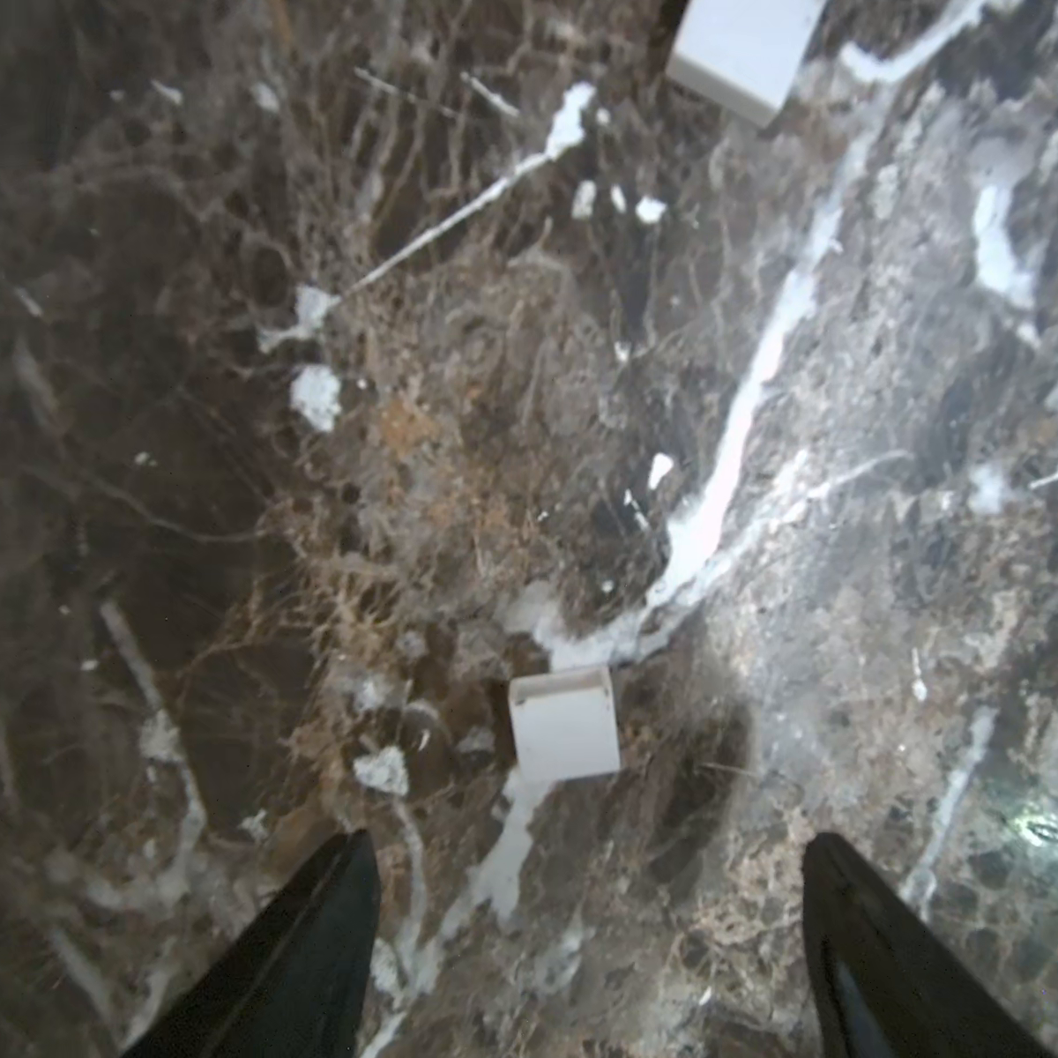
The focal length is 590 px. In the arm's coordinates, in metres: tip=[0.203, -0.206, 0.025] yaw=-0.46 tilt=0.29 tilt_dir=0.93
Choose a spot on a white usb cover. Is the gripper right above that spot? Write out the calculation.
White usb cover: at (565, 703)
Where the gripper would land: (579, 794)
Gap right in the image ≈ -0.002 m
Gap up in the image ≈ 0.020 m
Image right, in the arm's axes = (cos(yaw), sin(yaw)) = (cos(-0.46), sin(-0.46)) = (0.896, -0.444)
Image up, in the arm's axes = (-sin(yaw), cos(yaw)) = (0.444, 0.896)
Move = gap right × image right + gap up × image up = -0.002 × (0.896, -0.444) + 0.020 × (0.444, 0.896) = (0.007, 0.019) m
Goal = tip + move = (0.203, -0.206) + (0.007, 0.019) = (0.210, -0.187) m
Length of the move = √(0.007² + 0.019²) = 0.02025 m
Lined up (within 0.02 m)? 0.02025 ≥ 0.02, so no
